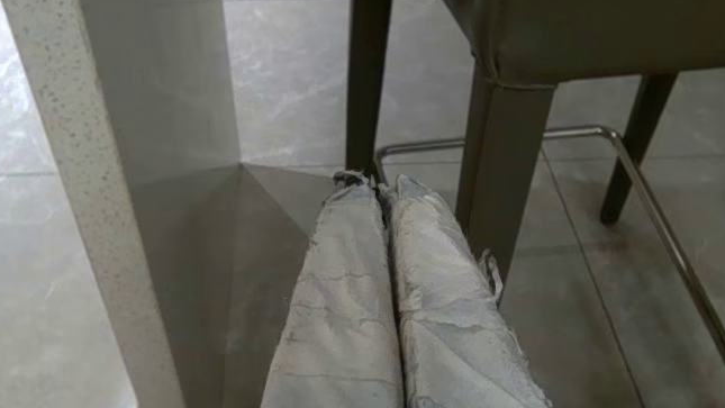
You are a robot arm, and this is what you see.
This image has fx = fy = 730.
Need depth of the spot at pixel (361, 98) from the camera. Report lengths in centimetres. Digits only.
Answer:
91.0
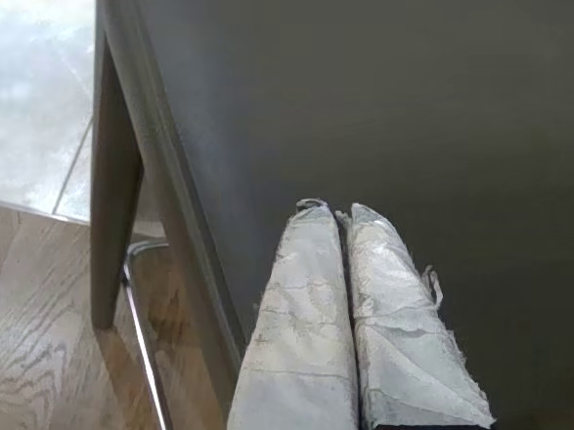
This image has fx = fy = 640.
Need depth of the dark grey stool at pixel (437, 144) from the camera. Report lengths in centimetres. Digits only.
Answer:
34.8
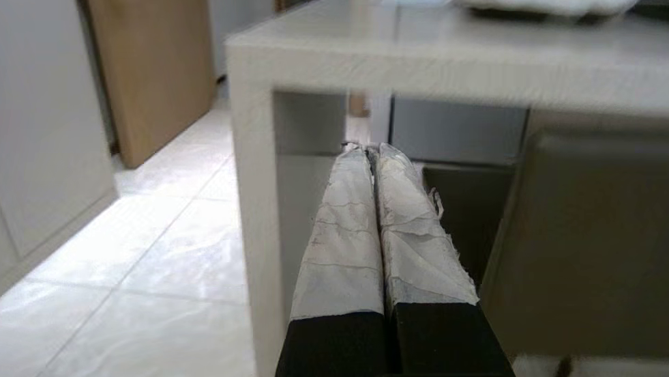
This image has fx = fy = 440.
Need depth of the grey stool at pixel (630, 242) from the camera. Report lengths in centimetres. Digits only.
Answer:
41.4
